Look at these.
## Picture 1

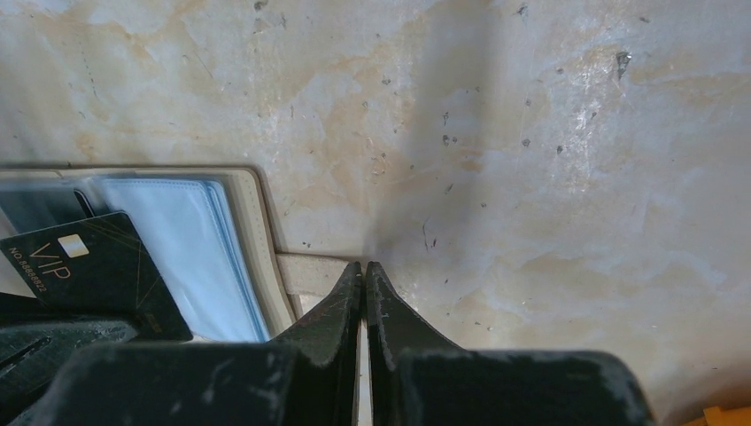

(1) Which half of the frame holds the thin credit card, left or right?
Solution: Left.
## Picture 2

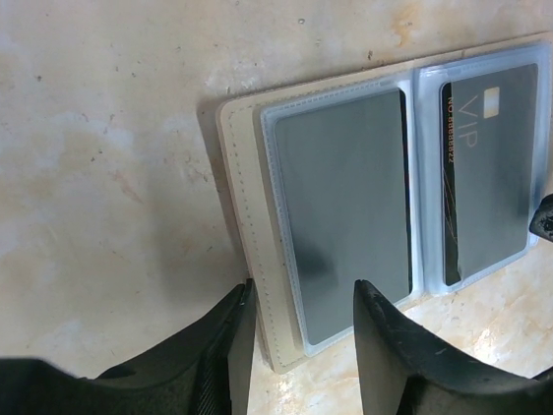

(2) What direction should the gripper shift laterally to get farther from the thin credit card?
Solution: Left.
